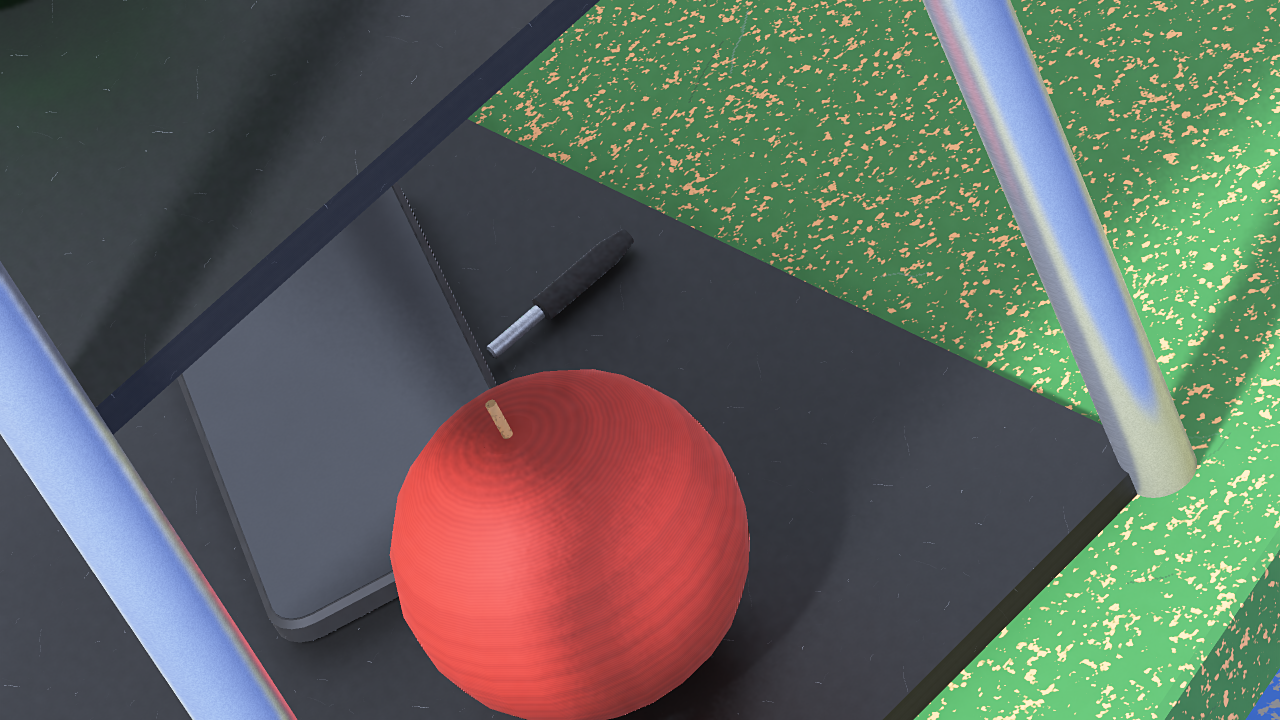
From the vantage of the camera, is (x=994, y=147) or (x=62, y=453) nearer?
(x=62, y=453)

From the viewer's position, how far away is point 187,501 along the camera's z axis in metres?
1.079

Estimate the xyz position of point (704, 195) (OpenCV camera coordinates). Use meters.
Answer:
(0.017, -0.043, 1.102)

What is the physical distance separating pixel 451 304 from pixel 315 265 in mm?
51

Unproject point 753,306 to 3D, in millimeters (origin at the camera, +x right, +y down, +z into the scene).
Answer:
(29, -13, 1051)

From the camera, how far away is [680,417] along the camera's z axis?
0.943 meters

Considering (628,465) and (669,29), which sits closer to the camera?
(628,465)

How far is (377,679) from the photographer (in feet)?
3.297

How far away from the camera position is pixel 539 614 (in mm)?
917

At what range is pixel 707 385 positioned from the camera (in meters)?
1.036

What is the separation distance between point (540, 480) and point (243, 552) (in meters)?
0.159

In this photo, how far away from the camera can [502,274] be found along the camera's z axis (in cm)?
109.7

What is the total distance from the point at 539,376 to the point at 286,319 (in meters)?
0.170

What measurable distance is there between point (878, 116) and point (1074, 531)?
0.180m

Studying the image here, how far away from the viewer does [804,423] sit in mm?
1013

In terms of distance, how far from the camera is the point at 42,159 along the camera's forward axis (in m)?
0.828

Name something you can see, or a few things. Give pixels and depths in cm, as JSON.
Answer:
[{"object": "phone", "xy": [333, 414], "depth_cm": 106.9}]

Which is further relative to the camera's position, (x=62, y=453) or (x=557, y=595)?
(x=557, y=595)
